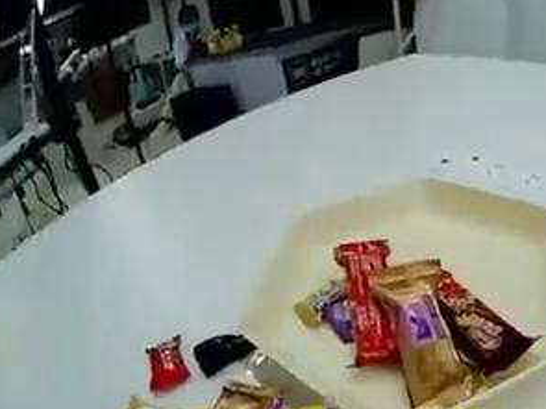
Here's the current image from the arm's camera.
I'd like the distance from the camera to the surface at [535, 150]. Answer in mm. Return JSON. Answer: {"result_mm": 368}
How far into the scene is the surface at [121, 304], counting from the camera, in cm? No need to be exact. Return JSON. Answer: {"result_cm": 33}
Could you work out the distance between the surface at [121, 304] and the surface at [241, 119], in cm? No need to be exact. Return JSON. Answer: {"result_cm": 50}
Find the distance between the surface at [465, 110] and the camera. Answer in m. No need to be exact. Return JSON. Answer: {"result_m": 0.53}
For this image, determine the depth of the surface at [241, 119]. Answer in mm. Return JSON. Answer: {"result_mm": 763}
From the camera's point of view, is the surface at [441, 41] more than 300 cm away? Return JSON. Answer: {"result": false}
